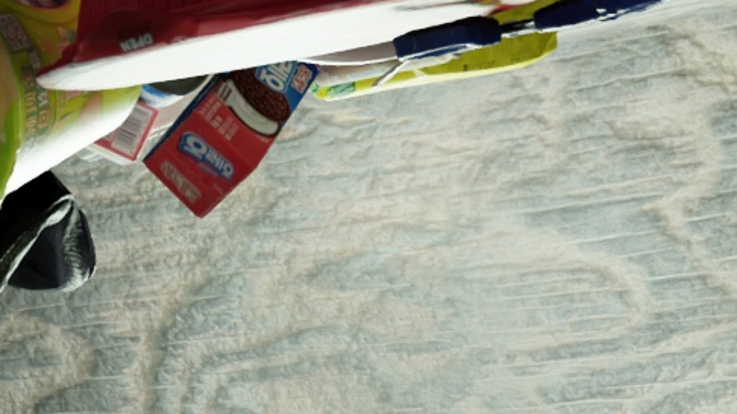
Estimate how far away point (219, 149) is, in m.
0.92
